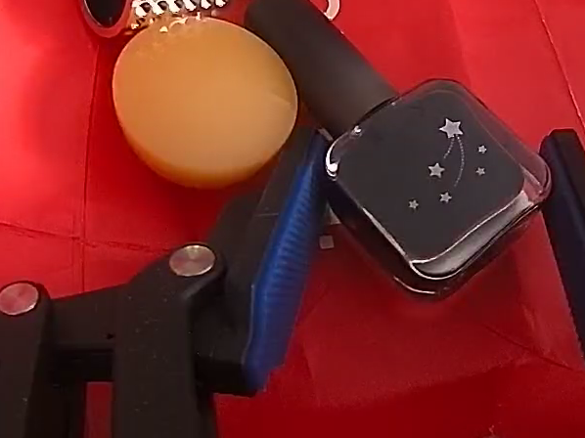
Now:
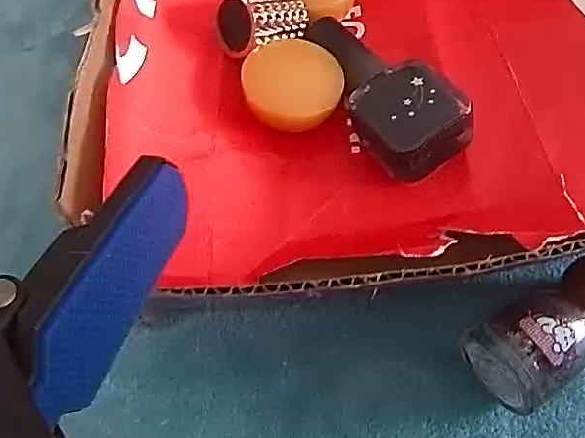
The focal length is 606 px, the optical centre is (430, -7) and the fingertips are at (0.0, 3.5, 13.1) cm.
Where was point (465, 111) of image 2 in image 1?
[537, 196]
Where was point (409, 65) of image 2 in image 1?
[433, 91]
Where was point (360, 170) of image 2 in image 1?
[332, 279]
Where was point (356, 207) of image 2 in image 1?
[330, 351]
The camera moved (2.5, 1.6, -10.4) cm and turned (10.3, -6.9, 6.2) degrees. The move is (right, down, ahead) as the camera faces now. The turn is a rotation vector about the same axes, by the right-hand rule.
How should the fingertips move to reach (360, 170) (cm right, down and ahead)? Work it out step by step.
In image 1: (332, 279)
Lens distortion: large, but it mostly cancels out here
Corrected for the turn = (332, 279) rotated by (-10.3, 6.9, -6.2) degrees = (440, 429)
Disparity in y = 429 - 170 = 259 px
Pixels from centre = 429 - (-7) = 436 px
Depth = (focal length * move down - pixels from centre * move ahead) / disparity = (606 * 1.6 - 436 * (-10.4)) / 259 = (969.6 - (-4534.4)) / 259 = 5504 / 259 = 21.3 cm
Right of the camera ~ -2.5 cm
Down from the camera ~ 6.4 cm
Offset = (right, down, depth) - fingertips = (-2.5, 6.4, 21.3) - (0.0, 3.5, 13.1) = (-2.5, 2.9, 8.2) cm
Is that point where the fingertips would close? no
